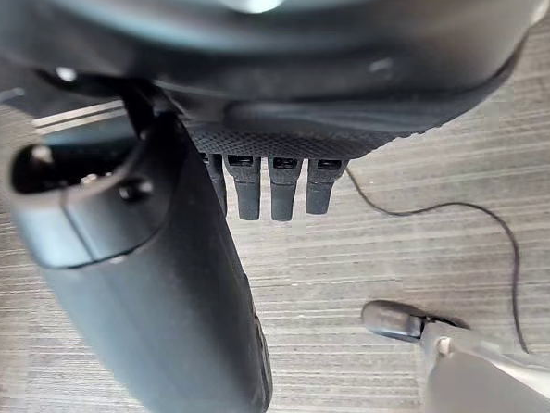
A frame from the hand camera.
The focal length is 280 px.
What's the distance to the spot at (373,366) from the camera position? 22.2 inches
What's the camera's distance to the spot at (432,233)? 22.4 inches
Which has the larger distance to the camera, the spot at (27,368) or the spot at (467,273)? The spot at (27,368)
